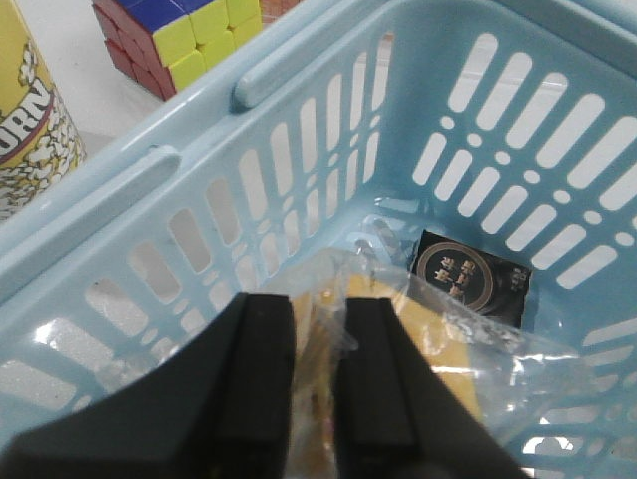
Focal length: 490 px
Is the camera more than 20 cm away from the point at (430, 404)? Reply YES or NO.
NO
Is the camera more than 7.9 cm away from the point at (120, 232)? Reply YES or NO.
YES
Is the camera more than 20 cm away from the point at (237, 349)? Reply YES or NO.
NO
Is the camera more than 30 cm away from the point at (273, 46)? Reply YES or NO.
NO
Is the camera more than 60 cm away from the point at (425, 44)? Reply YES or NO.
NO
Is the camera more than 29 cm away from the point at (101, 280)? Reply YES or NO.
NO
